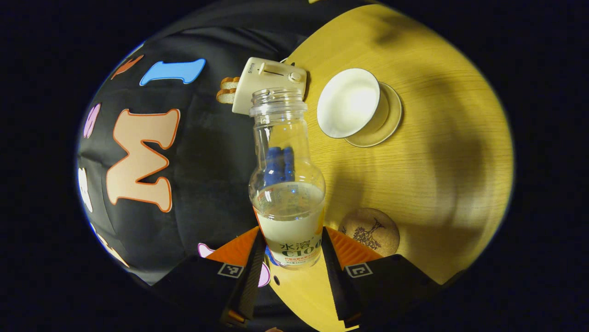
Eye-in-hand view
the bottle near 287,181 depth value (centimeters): 9
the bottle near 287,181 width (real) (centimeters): 5
